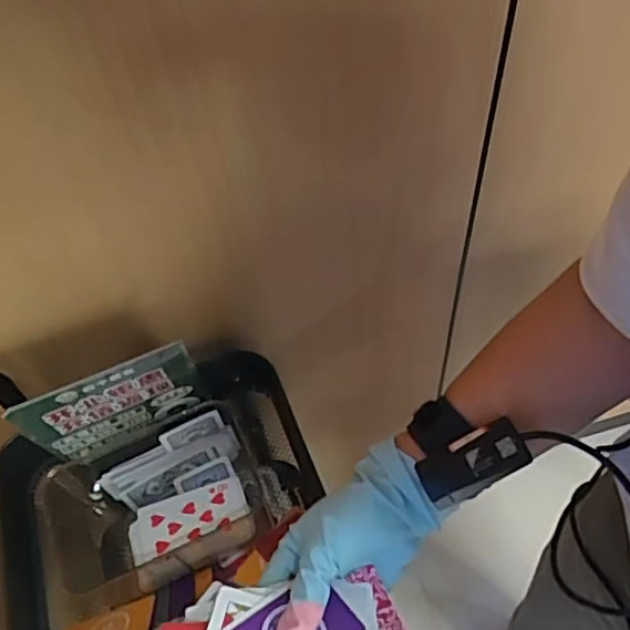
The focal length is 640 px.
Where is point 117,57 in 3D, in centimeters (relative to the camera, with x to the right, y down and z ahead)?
(-12.8, -16.8, 41.5)

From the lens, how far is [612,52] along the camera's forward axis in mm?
514

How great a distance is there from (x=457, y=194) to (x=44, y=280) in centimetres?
39.0

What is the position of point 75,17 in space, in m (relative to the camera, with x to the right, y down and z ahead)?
(-0.144, -0.179, 0.384)

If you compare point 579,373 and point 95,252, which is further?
point 95,252

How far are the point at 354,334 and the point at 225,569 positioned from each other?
30.2 cm

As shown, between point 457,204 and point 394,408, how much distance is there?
0.400 meters

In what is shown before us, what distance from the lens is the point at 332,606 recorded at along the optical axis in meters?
0.436

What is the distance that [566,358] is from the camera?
0.421 m

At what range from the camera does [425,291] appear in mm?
734

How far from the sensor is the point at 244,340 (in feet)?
2.363

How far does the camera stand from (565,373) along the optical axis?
16.62 inches

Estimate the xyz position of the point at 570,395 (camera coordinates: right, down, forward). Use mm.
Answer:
(170, 54, 426)

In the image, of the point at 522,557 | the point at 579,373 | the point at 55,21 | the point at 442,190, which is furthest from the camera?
the point at 522,557

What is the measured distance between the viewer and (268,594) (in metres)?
0.443

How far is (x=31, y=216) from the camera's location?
517mm

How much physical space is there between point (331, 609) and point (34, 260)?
373mm

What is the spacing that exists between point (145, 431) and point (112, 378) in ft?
0.421

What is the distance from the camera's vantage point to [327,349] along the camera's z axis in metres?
0.784

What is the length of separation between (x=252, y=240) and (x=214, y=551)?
292 millimetres

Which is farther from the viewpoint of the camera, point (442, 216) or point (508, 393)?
point (442, 216)

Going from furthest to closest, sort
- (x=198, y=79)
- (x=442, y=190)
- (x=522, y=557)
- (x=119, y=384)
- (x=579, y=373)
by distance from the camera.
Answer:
(x=522, y=557)
(x=442, y=190)
(x=119, y=384)
(x=198, y=79)
(x=579, y=373)

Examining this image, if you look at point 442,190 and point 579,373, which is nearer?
point 579,373
